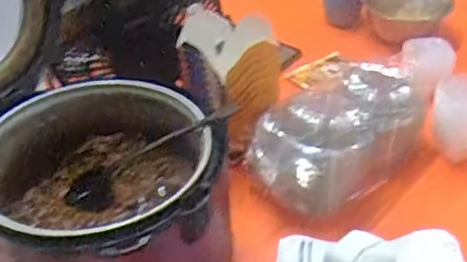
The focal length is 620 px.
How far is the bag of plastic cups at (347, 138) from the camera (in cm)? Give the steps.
Endpoints: (272, 198), (408, 73)
True span ≈ 26.5 cm
Apparent span = √((408 − 272)² + (198 − 73)²) = 185 px
Distance from the camera = focal length × true span ÷ apparent span = 620 × 26.5 ÷ 185 = 88.8 cm
